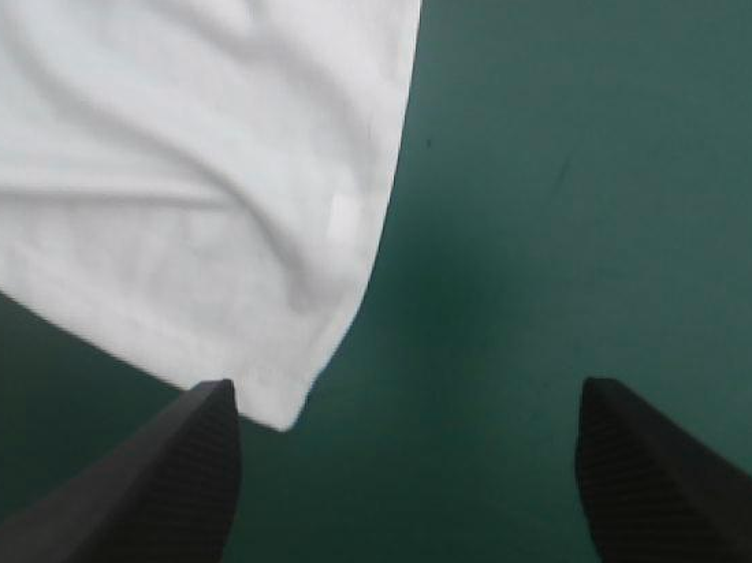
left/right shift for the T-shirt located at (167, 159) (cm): left by 10
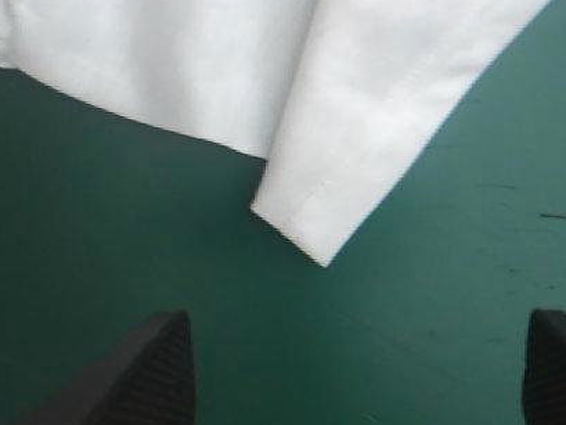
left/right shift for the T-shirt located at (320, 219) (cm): left by 1
